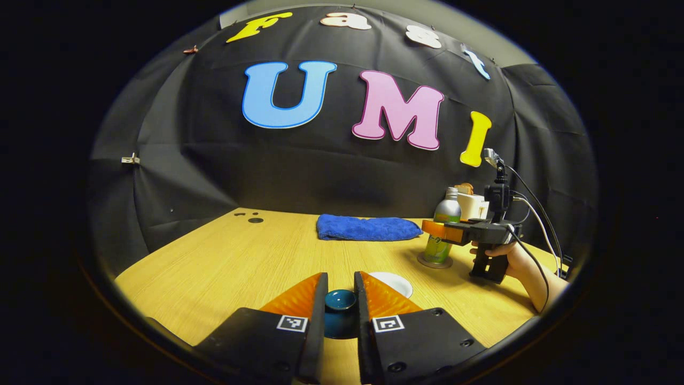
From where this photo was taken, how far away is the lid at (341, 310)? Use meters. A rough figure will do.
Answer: 0.10
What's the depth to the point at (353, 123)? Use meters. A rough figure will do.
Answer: 0.55
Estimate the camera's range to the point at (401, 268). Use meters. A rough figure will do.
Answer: 0.33
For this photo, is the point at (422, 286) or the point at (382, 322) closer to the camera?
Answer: point at (382, 322)
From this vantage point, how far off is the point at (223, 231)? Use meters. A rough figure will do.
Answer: 0.42
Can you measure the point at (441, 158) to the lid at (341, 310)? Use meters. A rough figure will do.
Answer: 0.74
